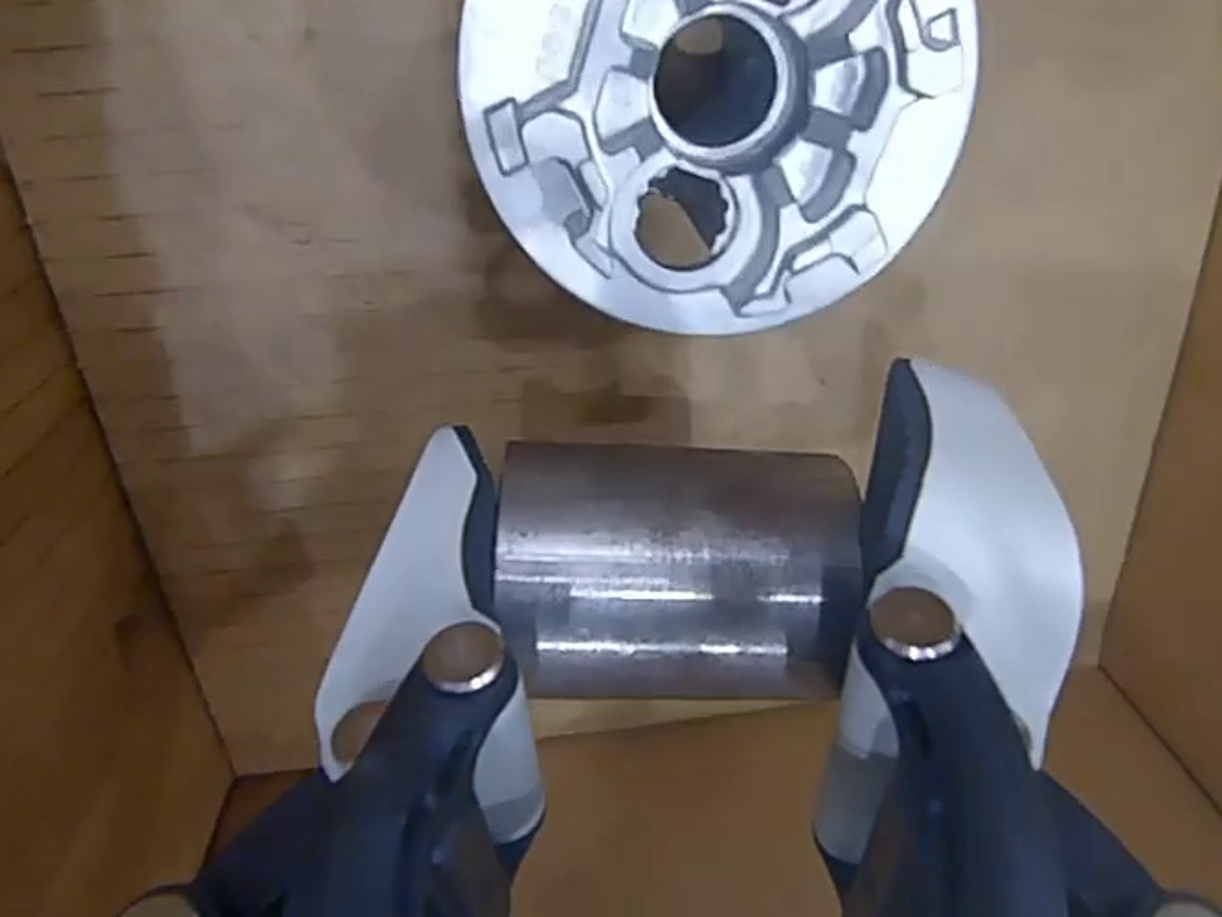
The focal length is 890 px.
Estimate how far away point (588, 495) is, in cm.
11.1
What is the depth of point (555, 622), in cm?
10.7
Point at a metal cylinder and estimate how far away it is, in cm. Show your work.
Pixel: (645, 572)
Endpoints: (675, 697), (683, 449)
Size in pixels = √((683 − 675)² + (697 − 449)²) = 248 px
Physical size ≈ 3.1 cm
Depth = focal length × physical size / size in pixels = 890 × 3.1 / 248 = 11.1 cm
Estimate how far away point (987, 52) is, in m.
0.16
